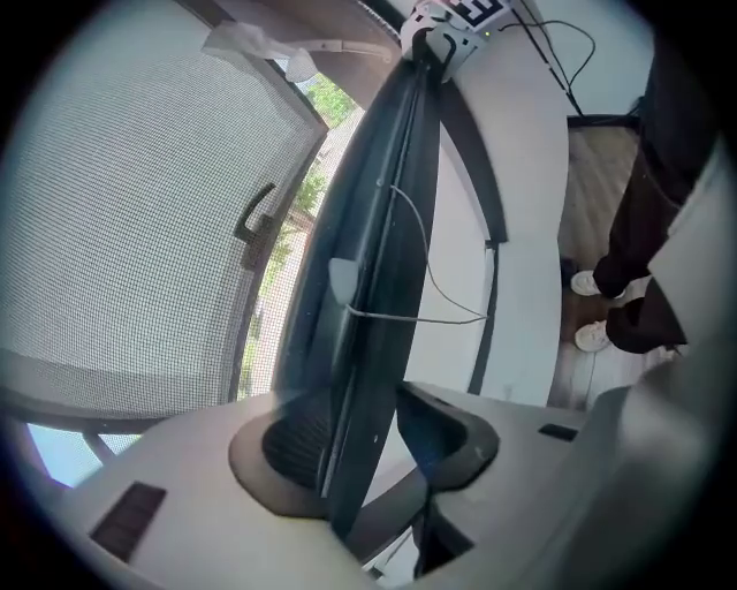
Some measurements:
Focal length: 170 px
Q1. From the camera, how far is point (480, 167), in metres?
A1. 0.416

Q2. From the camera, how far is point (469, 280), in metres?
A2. 0.619

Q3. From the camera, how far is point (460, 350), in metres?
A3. 0.579

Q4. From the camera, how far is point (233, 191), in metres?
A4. 0.260

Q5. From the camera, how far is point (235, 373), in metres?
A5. 0.286

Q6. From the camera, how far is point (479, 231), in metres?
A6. 0.693

